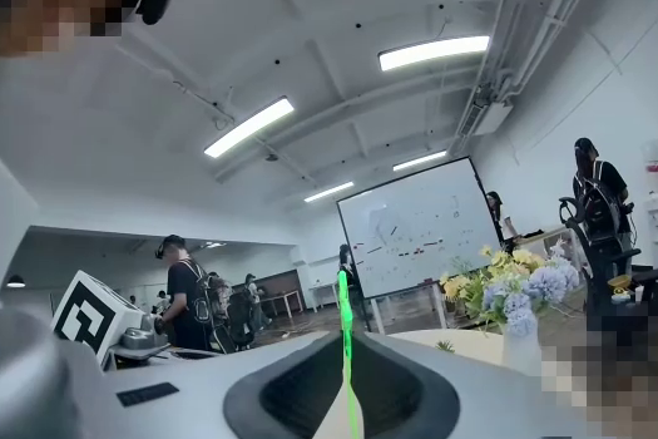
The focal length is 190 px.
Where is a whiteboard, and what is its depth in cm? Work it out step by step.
Pixel: (406, 227)
Edge pixels: (403, 178), (435, 280)
Span in the image = √((435 − 403)² + (280 − 178)²) = 107 px
Real span ≈ 84.3 cm
Distance from the camera = focal length × real span ÷ span in the image = 190 × 84.3 ÷ 107 = 149.7 cm
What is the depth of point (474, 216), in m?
1.289
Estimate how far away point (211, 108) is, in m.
1.502
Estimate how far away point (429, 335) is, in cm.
75.1
